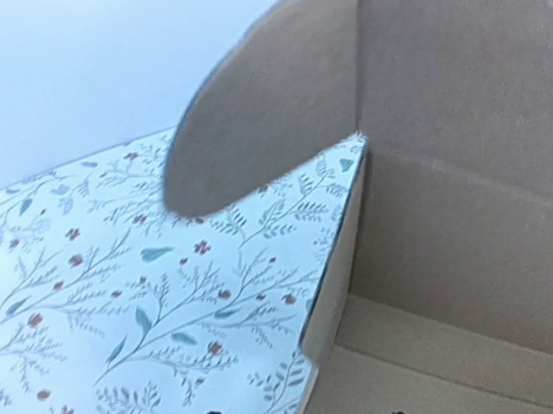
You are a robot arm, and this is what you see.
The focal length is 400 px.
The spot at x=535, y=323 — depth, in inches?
7.8 in
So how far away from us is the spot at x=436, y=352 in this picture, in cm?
26.2 cm
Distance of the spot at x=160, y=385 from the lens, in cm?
27.1 cm
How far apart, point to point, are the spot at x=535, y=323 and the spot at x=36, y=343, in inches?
14.6 in
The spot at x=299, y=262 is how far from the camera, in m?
0.370 m
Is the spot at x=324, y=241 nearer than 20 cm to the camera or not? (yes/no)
no
